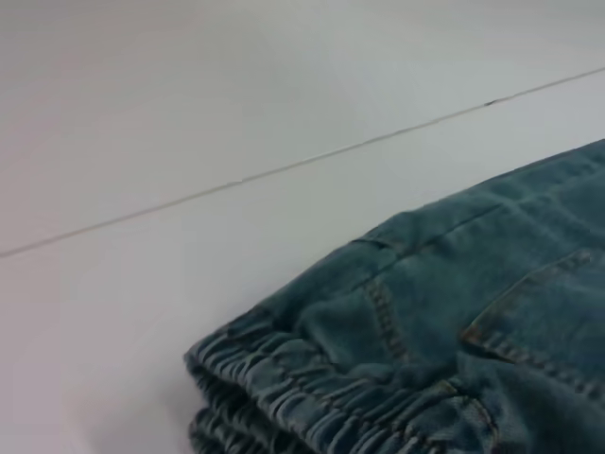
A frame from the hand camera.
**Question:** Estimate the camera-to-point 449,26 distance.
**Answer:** 72.4 cm.

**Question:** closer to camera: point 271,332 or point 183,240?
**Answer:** Point 271,332.

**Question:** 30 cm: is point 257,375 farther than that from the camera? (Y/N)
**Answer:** N.

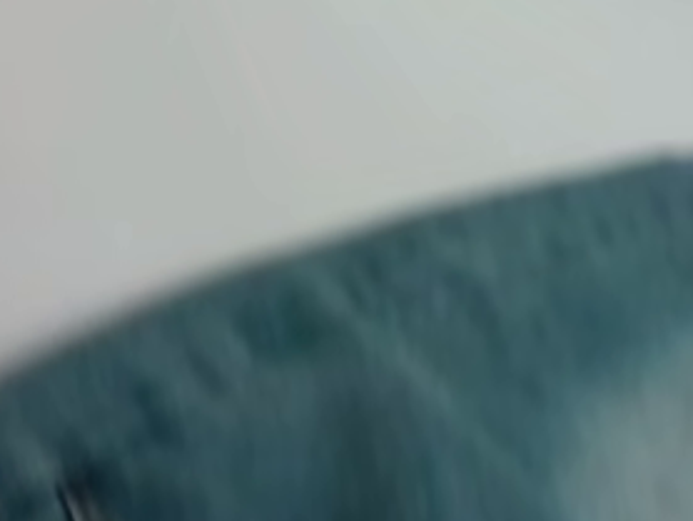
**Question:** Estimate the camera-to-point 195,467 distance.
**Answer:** 35.1 cm.

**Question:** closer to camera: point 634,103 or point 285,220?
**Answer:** Point 285,220.

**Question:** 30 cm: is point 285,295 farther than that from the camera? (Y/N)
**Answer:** Y.

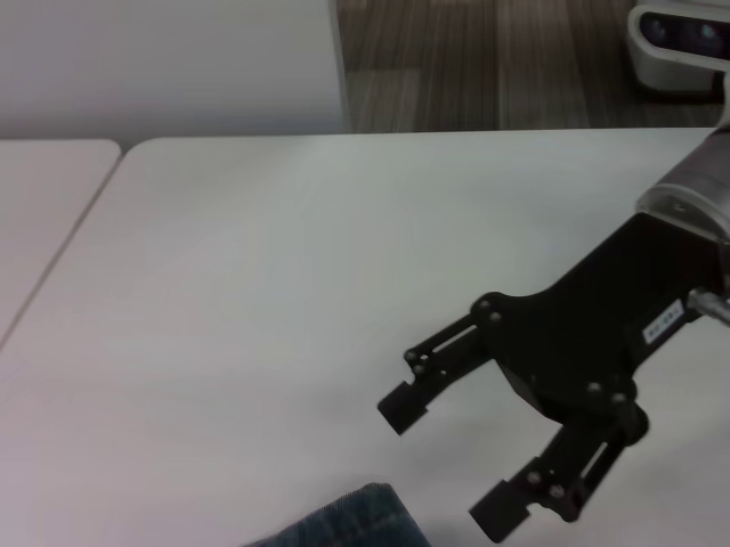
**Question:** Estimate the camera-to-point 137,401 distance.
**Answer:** 43.9 cm.

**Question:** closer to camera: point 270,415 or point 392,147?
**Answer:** Point 270,415.

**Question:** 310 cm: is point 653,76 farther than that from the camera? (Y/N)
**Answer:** N.

